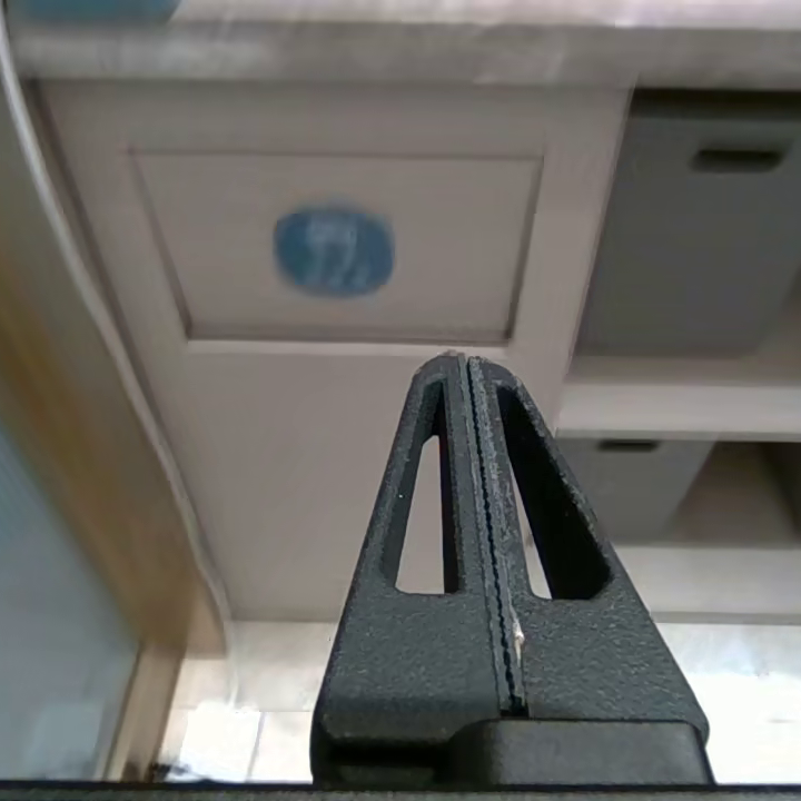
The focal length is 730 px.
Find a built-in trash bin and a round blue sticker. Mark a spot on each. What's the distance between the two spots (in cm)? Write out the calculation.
Built-in trash bin: pixel (735, 170), depth ≈ 63.7 cm
Round blue sticker: pixel (329, 237), depth ≈ 59.6 cm
Gap across the image ≈ 36.0 cm
Depth gap = 63.7 − 59.6 = 4.1 cm
Straight-line distance = √(gap across the image² + depth gap²) = √(36.0² + 4.1²) = 36.2 cm
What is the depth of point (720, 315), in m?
0.777
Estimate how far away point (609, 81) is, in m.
0.445
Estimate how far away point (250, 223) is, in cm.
58.4
